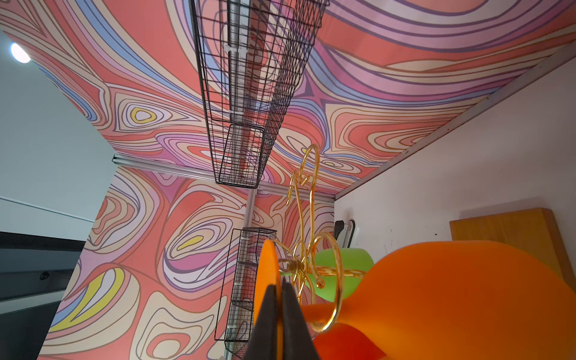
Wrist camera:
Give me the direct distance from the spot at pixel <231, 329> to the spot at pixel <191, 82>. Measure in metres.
0.746 metres
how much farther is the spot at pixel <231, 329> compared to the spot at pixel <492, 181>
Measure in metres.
0.374 metres
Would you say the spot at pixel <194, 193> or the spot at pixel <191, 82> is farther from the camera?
the spot at pixel <194, 193>
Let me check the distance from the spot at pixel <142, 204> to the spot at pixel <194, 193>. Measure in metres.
0.200 metres
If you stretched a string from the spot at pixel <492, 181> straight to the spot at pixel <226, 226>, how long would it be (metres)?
0.782 metres
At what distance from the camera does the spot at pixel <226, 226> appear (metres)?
0.843 metres
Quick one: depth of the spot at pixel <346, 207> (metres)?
0.801 metres
